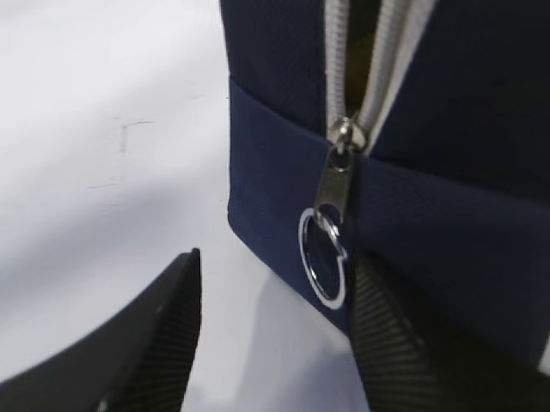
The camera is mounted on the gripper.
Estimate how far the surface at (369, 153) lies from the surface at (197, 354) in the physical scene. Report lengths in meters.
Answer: Approx. 0.112 m.
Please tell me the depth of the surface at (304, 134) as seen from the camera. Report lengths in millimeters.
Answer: Approx. 115 mm.
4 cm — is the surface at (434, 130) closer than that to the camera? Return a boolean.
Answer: False
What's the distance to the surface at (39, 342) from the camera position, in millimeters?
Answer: Approx. 177 mm.
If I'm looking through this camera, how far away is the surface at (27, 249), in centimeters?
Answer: Approx. 21.5 cm.
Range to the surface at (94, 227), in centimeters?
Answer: Approx. 22.2 cm.
